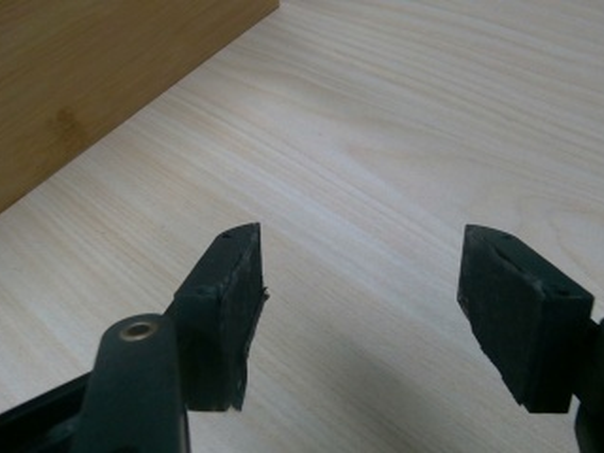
Give the depth of the spot at (x=163, y=133) relative to the camera. It's roughly 20.6 centimeters from the lens.
Give the depth of the spot at (x=100, y=100) relative to the camera. It's roughly 19.9 centimeters from the lens.
Give the depth of the spot at (x=491, y=342) relative to the camera. It's roughly 8.3 centimeters from the lens.
Give the depth of the spot at (x=387, y=395) relative to the camera. It's roughly 13.0 centimeters from the lens.
Give the depth of the spot at (x=218, y=374) relative to the camera. It's roughly 7.2 centimeters from the lens.
Give the depth of the spot at (x=533, y=295) relative to the camera. It's roughly 6.8 centimeters from the lens.
